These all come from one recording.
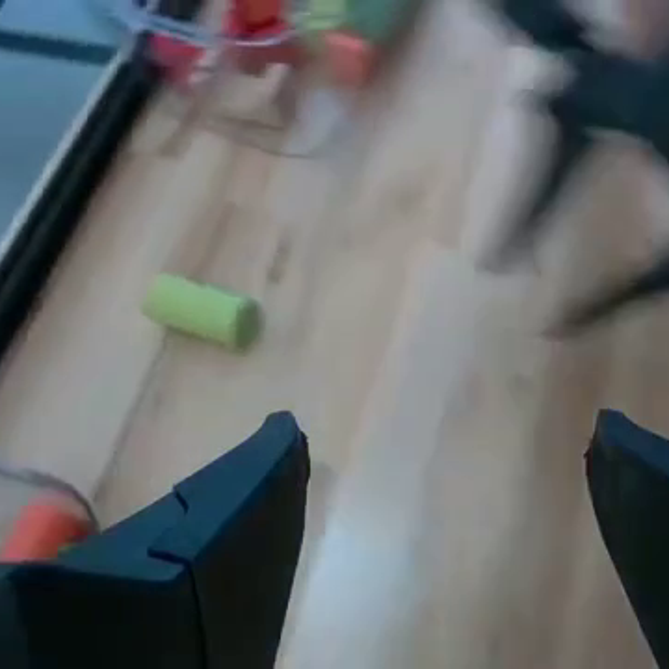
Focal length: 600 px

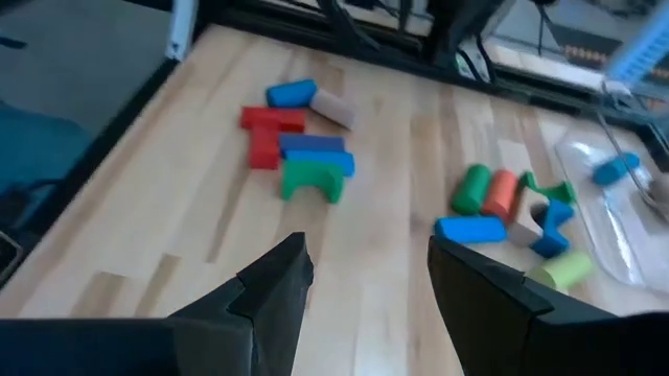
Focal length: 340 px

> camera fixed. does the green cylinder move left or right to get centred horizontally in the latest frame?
left
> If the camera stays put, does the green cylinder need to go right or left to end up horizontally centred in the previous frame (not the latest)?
right
